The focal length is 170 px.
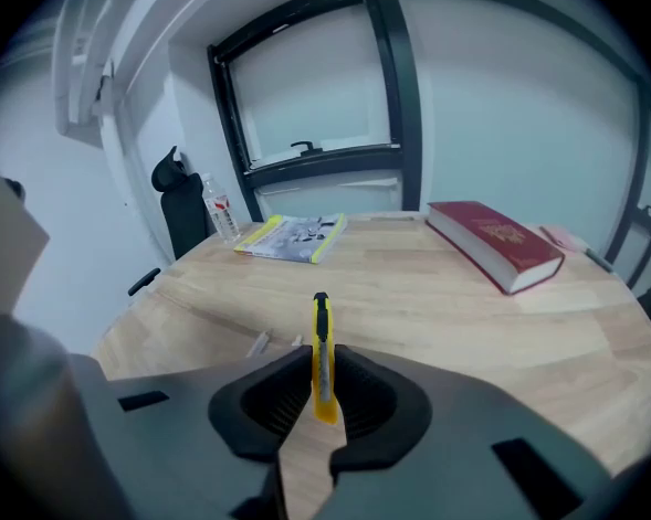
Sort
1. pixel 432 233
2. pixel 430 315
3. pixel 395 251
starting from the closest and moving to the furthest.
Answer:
pixel 430 315, pixel 395 251, pixel 432 233

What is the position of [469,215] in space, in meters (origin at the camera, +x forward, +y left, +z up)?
(0.287, -0.307, 0.096)

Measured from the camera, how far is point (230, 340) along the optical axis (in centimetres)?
20.1

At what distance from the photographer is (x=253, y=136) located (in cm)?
80.5

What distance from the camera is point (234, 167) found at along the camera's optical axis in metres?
0.84

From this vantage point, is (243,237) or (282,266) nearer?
(282,266)

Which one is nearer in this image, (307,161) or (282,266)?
(282,266)

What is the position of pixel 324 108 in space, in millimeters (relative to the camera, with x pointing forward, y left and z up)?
(634, 3, 722)

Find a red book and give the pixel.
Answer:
(500,243)

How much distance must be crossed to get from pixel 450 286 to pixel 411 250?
112 mm

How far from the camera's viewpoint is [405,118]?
1.612 ft

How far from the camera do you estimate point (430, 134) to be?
1.821 ft

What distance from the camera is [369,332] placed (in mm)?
185

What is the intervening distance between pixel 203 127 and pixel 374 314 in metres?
1.12

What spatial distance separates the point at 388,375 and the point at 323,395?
2.29 inches

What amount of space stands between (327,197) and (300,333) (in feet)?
2.73

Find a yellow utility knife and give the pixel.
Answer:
(322,354)

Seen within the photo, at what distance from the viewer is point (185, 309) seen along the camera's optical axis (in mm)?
267

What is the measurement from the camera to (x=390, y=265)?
0.28 meters
